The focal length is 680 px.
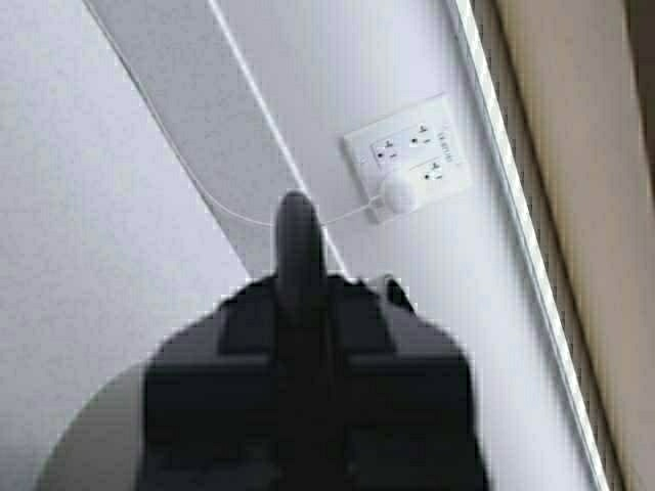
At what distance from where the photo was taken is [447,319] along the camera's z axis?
0.774 meters

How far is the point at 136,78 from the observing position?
576 millimetres

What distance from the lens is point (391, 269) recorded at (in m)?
0.726

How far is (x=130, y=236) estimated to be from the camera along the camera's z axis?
42.4 centimetres

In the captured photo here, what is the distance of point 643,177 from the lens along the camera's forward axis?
0.395m

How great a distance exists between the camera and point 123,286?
0.383 m

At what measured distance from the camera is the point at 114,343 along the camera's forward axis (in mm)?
345

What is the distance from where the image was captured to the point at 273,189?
67.3 centimetres

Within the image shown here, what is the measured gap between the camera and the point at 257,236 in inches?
26.63
